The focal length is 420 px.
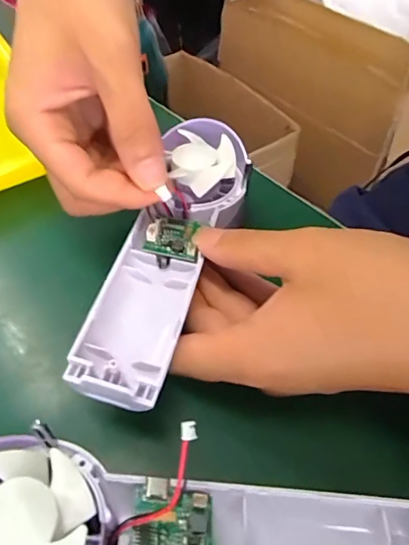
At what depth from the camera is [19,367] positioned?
48.2cm

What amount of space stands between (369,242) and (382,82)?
877mm

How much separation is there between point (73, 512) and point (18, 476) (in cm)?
2.2

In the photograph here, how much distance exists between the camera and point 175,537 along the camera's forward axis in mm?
144

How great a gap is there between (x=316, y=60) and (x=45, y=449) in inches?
41.42

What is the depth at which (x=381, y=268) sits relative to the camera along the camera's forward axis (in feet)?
0.547

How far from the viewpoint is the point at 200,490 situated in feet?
0.497

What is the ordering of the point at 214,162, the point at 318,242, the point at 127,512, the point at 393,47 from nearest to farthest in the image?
the point at 127,512 < the point at 318,242 < the point at 214,162 < the point at 393,47

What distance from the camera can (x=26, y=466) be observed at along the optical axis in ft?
0.460

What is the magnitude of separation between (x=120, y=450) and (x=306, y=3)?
1047 mm

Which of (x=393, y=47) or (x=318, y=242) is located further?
(x=393, y=47)

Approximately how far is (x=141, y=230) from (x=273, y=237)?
7.5 centimetres

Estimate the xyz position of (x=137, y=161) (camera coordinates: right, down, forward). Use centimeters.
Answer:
(-3.3, -5.2, 19.8)

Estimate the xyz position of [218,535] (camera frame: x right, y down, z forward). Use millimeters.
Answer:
(4, 93, 147)

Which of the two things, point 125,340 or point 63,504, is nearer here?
point 63,504

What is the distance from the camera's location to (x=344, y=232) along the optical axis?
0.181 m

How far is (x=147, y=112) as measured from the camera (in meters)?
0.191

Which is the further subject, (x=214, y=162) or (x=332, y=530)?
(x=214, y=162)

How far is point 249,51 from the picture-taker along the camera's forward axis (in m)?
1.095

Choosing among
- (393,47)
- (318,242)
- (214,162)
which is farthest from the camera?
(393,47)

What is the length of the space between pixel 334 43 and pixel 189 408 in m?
0.977

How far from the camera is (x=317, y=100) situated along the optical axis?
40.83 inches

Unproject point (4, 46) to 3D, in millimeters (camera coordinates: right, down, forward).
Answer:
(-206, -230, 420)
